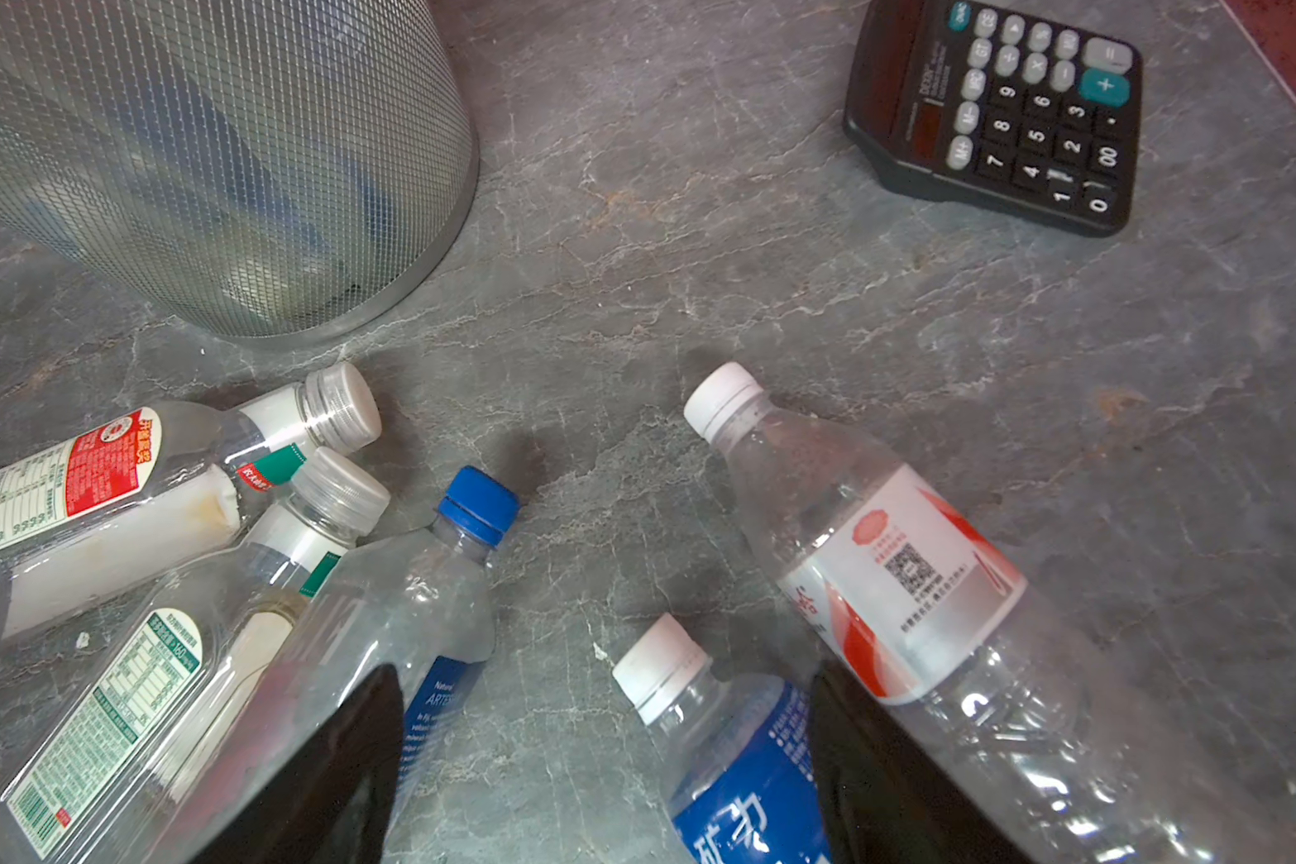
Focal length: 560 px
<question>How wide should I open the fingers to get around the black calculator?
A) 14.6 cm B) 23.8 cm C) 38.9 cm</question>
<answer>A</answer>
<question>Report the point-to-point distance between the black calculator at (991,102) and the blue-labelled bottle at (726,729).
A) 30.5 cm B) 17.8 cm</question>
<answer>A</answer>
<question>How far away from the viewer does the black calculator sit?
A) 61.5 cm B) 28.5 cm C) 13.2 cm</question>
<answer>B</answer>
